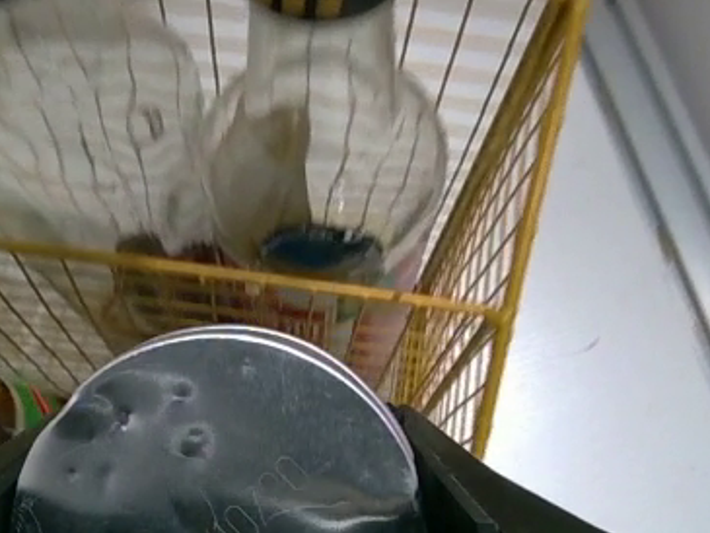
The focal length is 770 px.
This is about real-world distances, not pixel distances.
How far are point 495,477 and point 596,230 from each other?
352 millimetres

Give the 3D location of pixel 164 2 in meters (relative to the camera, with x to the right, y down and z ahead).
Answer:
(-0.117, -0.160, 0.469)

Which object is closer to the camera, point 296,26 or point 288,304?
point 296,26

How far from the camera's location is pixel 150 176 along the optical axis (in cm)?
18.4

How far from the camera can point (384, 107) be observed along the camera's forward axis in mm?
174

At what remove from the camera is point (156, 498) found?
9.6 cm

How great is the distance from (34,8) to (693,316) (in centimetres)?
38.2

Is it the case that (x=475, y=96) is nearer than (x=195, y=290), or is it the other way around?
(x=195, y=290)

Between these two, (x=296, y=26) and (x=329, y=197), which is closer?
(x=296, y=26)

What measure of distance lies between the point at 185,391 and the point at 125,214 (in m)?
0.10

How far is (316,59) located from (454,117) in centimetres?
31.1

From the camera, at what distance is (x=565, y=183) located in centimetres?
44.6

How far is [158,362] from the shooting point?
0.10m

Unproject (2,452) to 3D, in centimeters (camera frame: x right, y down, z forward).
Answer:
(-5.3, 2.8, 11.0)

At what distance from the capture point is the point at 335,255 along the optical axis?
7.68 inches

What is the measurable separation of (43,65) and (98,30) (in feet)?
0.04

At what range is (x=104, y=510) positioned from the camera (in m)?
0.10

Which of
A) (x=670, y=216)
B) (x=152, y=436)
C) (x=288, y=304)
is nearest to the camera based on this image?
(x=152, y=436)

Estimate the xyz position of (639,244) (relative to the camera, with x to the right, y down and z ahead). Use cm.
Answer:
(15.2, -1.1, 43.7)

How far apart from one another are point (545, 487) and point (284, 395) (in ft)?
1.00

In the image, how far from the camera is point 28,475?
0.10 meters

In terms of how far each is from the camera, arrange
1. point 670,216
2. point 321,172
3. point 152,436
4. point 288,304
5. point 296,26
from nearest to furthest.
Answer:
point 152,436 → point 296,26 → point 321,172 → point 288,304 → point 670,216

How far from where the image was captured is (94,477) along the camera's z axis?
9.7 centimetres
